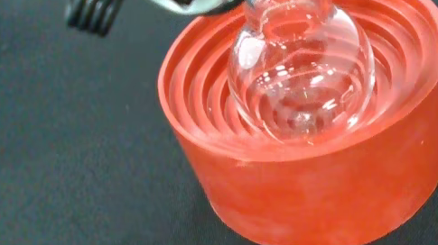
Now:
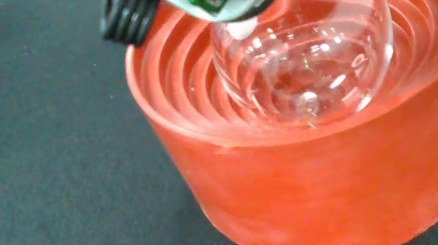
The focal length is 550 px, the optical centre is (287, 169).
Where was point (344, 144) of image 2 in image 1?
[336, 160]
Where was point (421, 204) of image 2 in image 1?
[394, 207]
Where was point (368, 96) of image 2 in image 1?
[354, 117]
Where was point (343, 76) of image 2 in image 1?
[334, 100]
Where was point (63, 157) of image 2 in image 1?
[87, 159]
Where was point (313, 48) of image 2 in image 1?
[310, 78]
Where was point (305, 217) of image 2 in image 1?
[302, 216]
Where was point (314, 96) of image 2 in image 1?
[310, 117]
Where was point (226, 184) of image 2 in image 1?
[240, 188]
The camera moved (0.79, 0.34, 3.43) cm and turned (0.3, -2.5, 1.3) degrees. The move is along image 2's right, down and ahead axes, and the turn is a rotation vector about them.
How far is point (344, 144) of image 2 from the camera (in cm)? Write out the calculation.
Same point in image 1: (336, 160)
Lens distortion: small
With the camera's turn undone = (336, 160) rotated by (-0.3, 2.5, -1.3) degrees = (360, 161)
Shift in y = 161 − 144 = 17 px
Pixels from centre = 161 − 169 = -8 px
Depth = (focal length × move down − pixels from centre × move ahead) ÷ shift = (550 × 0.34 − (-8) × 3.43) ÷ 17 = (187 − (-27.44)) ÷ 17 = 214.44 ÷ 17 = 12.6 cm
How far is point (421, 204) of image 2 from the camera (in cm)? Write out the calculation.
Same point in image 1: (394, 207)
Lens distortion: small
With the camera's turn undone = (394, 207) rotated by (-0.3, 2.5, -1.3) degrees = (420, 208)
Shift in y = 208 − 204 = 4 px, too small to triangulate
Depth by eye ≈ 14.1 cm
